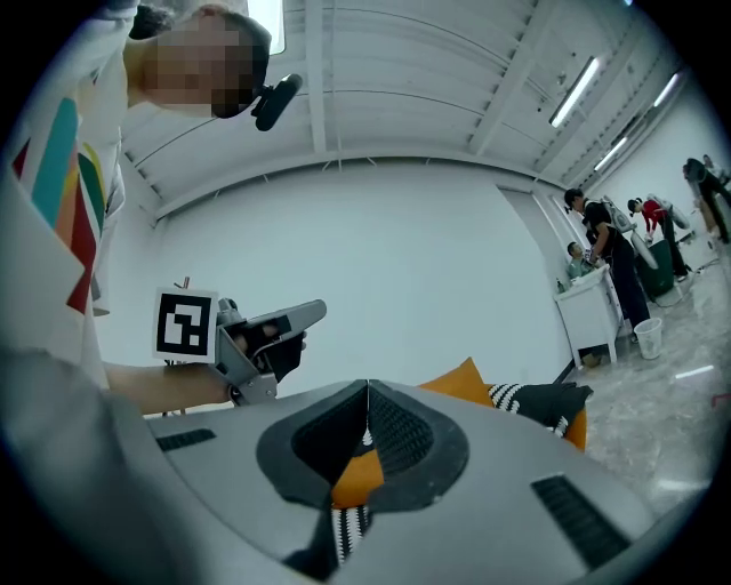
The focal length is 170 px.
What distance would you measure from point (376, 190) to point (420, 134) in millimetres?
975

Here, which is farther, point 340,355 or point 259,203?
point 259,203

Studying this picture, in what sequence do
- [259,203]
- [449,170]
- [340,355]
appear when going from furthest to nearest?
[449,170], [259,203], [340,355]

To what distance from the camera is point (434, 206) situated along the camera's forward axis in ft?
4.890

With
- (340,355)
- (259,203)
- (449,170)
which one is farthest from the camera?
(449,170)

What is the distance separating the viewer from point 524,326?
1.159 meters

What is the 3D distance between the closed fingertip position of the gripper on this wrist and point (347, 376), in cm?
96.1

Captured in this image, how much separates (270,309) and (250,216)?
898mm

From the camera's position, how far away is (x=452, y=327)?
3.629 ft

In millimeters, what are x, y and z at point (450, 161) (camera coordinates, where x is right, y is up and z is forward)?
(1118, 1744, 1856)

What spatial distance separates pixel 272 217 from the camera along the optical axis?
1.285 m

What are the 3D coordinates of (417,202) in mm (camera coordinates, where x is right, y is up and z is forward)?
(472, 834, 1480)

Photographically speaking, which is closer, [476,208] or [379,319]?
[379,319]

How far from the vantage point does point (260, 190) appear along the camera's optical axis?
1.395m

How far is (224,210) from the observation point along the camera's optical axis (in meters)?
1.284

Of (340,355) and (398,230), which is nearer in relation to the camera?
(340,355)

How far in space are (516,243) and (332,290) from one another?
1937mm

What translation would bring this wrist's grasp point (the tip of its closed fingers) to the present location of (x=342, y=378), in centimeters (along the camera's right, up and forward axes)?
(-14.0, -45.9, 83.7)

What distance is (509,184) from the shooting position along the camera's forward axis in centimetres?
195.2

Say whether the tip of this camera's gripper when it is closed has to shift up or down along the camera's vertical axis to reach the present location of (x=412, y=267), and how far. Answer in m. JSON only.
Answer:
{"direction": "up", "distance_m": 0.227}

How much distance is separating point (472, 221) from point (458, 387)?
4.957ft

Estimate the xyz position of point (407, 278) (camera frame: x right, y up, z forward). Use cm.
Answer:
(28.4, 9.5, 120.0)

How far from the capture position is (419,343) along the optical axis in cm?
105.1

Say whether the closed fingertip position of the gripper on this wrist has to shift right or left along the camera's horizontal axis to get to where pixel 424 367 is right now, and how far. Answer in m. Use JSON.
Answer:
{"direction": "right", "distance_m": 0.364}

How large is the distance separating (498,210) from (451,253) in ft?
3.602

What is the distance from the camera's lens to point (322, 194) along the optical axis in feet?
4.631

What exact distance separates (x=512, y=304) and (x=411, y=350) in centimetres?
101.2
